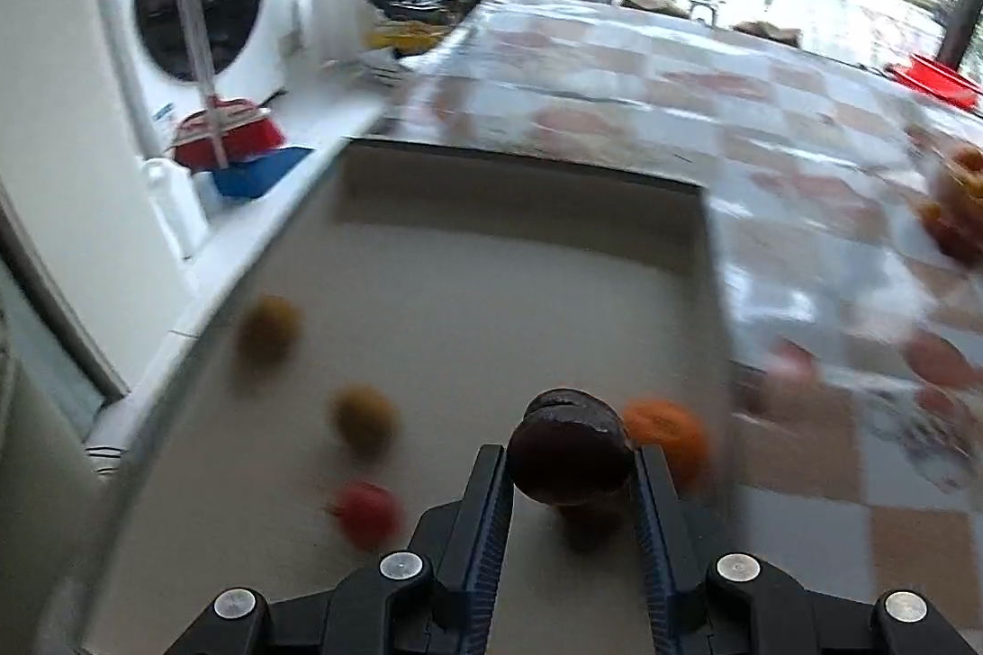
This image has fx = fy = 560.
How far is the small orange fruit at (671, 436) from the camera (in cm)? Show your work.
Physical size ~ 3.4 cm
Edge pixels: (638, 400), (702, 469)
Size in pixels = sqrt((702 - 638)**2 + (469 - 400)**2) = 94 px
Distance = focal length * physical size / size in pixels = 560 * 3.4 / 94 = 20.3 cm
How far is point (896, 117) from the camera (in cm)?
50.3
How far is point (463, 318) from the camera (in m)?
0.253
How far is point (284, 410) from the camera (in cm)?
20.7
